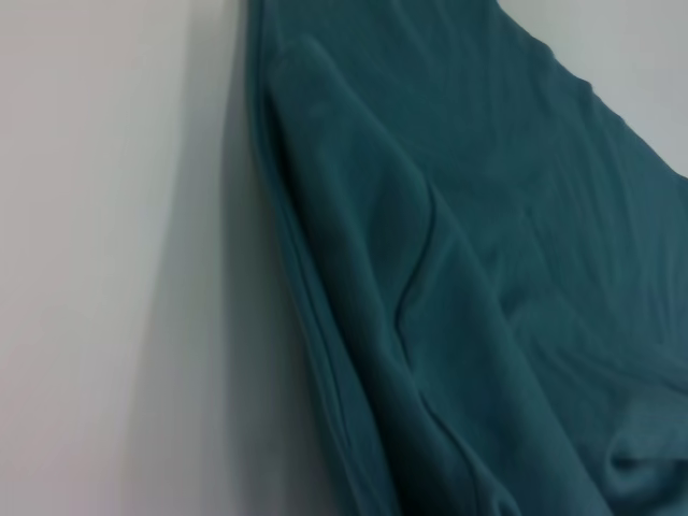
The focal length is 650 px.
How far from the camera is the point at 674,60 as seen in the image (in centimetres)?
78.6

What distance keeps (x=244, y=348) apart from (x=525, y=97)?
1.008 feet

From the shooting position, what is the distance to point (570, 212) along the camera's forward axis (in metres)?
0.424

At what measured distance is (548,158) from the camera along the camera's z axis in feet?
1.414

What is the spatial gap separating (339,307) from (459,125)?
16.5 cm

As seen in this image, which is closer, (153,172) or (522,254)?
(153,172)

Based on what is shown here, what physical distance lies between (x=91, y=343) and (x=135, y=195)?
0.168ft

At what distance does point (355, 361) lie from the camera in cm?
24.8

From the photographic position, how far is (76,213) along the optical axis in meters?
0.192

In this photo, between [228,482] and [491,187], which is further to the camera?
[491,187]

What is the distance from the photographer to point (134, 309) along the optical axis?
0.194m

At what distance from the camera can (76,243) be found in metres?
0.189

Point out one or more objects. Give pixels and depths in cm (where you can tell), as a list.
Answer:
- bare bench (108, 269): 19.3 cm
- shirt (472, 280)

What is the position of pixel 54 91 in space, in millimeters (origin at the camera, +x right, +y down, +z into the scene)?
(-86, -52, 201)

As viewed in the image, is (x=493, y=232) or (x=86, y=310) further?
(x=493, y=232)

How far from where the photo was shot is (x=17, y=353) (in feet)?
0.550

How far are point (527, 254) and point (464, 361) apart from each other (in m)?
0.107

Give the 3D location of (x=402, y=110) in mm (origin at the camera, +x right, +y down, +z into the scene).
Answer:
(33, -78, 333)
